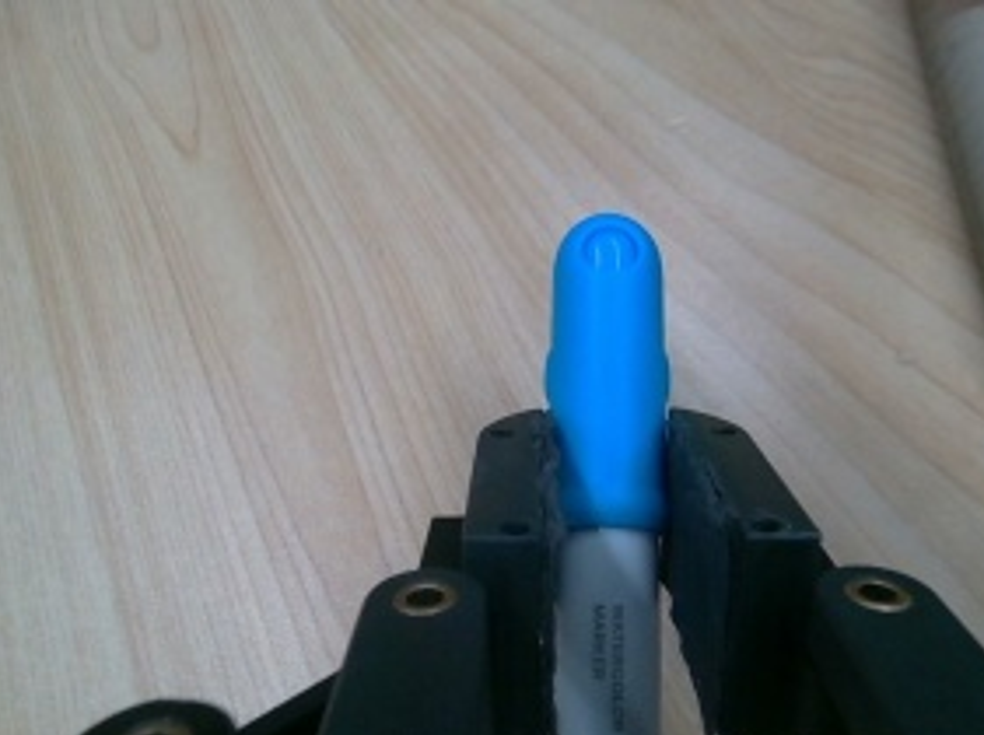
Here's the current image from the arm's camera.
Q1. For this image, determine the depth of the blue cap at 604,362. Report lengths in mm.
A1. Looks like 103 millimeters.

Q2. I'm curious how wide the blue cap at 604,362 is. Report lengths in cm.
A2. About 1.7 centimeters.

